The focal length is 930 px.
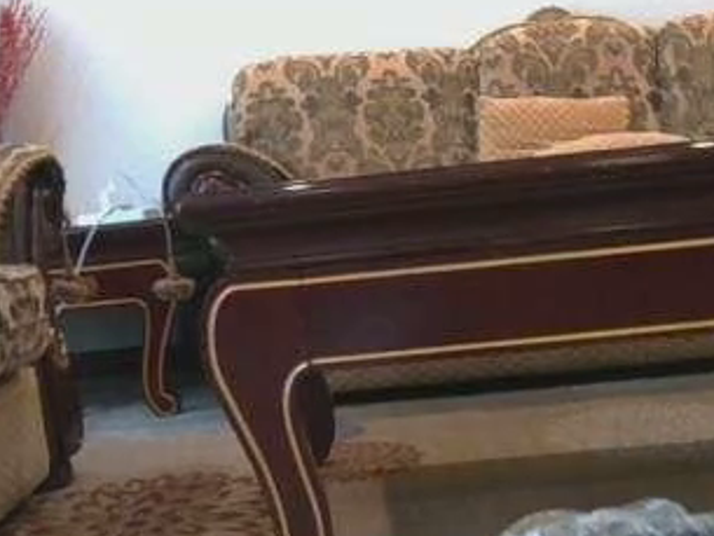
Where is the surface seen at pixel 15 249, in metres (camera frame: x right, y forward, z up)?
(-0.610, 1.627, 0.033)

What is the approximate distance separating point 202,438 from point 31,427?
53.9 cm

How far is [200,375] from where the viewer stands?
269.7 centimetres

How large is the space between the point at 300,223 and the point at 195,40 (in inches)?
89.68

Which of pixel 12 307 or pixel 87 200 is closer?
pixel 12 307

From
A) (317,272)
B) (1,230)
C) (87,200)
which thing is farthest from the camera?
(87,200)

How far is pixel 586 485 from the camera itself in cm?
151.5

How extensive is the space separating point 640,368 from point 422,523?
3.649ft

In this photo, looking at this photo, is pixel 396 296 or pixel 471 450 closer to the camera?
pixel 396 296

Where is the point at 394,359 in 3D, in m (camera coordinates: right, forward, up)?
(0.042, 1.045, -0.105)

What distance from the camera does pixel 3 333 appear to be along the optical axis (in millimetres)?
1347

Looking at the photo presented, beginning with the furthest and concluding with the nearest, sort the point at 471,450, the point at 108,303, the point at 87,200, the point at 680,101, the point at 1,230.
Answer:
1. the point at 87,200
2. the point at 680,101
3. the point at 108,303
4. the point at 471,450
5. the point at 1,230

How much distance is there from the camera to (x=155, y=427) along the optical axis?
223.9cm

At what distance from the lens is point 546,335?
105.0 centimetres

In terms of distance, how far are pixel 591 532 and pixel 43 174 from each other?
146.9 cm

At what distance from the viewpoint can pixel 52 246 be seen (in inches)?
72.05

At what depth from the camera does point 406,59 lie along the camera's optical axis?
291.5cm

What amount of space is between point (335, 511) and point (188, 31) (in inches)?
82.77

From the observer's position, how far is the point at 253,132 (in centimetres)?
285.0

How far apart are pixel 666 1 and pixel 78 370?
7.418ft

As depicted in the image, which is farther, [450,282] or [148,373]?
[148,373]

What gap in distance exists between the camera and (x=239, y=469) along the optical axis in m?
1.798

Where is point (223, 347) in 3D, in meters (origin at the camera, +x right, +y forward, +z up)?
(-0.152, 1.038, -0.091)
